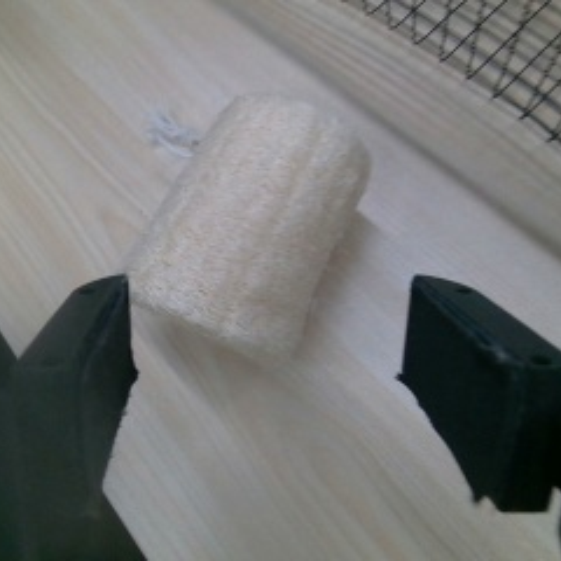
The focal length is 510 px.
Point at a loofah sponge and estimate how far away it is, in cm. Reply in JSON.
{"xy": [230, 258], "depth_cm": 14.6}
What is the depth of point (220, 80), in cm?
23.7
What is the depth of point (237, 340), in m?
0.144
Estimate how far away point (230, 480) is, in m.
0.187
